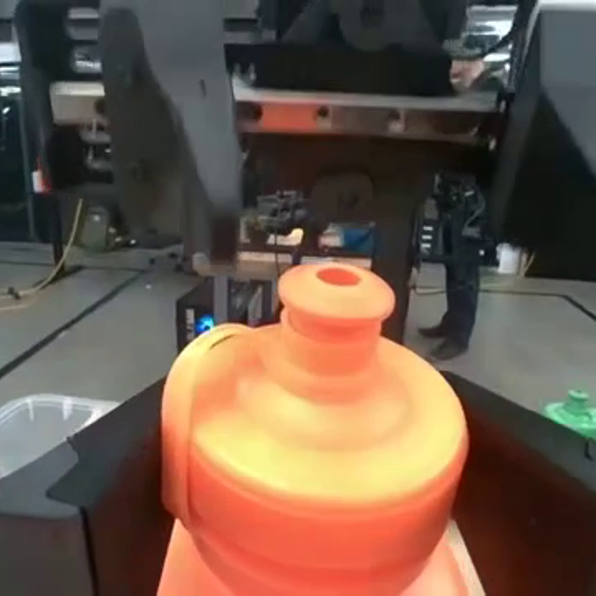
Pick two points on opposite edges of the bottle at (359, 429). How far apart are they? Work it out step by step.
True size ≈ 4.8 cm
Endpoints: (161, 429), (467, 429)
Apparent size = 467 − 161 = 306 px
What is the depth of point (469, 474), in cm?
8.7
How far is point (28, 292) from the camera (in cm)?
426.0
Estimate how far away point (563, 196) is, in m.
0.109
